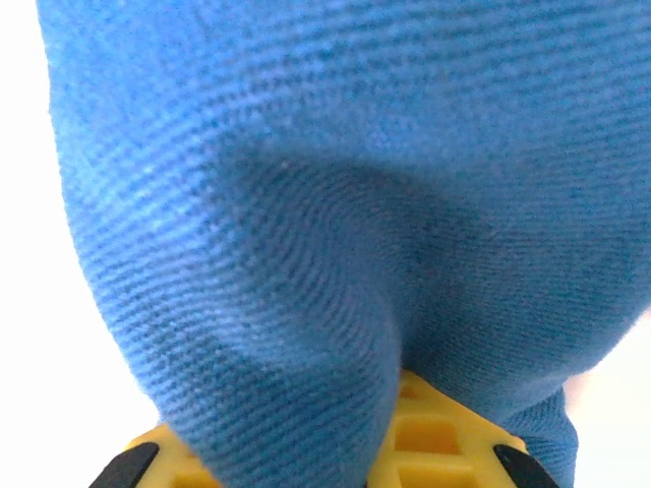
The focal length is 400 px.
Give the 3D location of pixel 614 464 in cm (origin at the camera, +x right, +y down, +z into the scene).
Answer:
(8.2, 6.1, 11.3)

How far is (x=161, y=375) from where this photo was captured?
59 mm

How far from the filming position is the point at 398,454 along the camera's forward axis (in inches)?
2.37

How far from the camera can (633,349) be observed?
110 mm

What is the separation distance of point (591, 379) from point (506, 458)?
0.076m

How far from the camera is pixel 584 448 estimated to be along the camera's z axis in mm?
116

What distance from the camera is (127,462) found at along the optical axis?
58 millimetres

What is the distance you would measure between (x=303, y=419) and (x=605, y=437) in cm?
10.6

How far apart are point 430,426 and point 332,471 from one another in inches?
0.82

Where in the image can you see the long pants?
[336,204]

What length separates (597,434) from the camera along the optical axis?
4.49 inches

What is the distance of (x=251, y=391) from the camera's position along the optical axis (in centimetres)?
5.7

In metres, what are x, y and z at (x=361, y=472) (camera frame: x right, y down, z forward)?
(0.005, 0.031, 0.055)

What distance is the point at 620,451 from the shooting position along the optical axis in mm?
112
